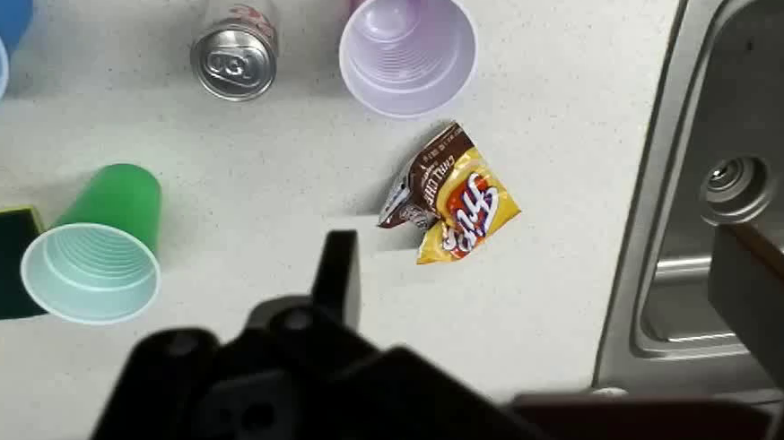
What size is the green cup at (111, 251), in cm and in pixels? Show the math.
True span ≈ 12.5 cm
Endpoints: (53, 314), (161, 198)
Span in pixels = √((161 - 53)² + (314 - 198)²) = 158 px
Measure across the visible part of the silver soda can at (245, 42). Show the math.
True span ≈ 4.9 cm
Endpoints: (198, 36), (277, 47)
Span in pixels = √((277 - 198)² + (47 - 36)²) = 80 px
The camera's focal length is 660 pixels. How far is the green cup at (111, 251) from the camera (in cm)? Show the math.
Depth = focal length × true span / span in pixels = 660 × 12.5 / 158 = 52.2 cm
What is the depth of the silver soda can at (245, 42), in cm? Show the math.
Depth = focal length × true span / span in pixels = 660 × 4.9 / 80 = 40.4 cm
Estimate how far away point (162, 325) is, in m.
0.668
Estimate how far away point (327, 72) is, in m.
0.554
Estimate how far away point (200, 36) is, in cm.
42.0
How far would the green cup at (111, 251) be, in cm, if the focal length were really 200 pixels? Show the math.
Depth = focal length × true span / span in pixels = 200 × 12.5 / 158 = 15.8 cm
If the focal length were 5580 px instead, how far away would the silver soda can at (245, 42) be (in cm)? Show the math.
Depth = focal length × true span / span in pixels = 5580 × 4.9 / 80 = 341.8 cm
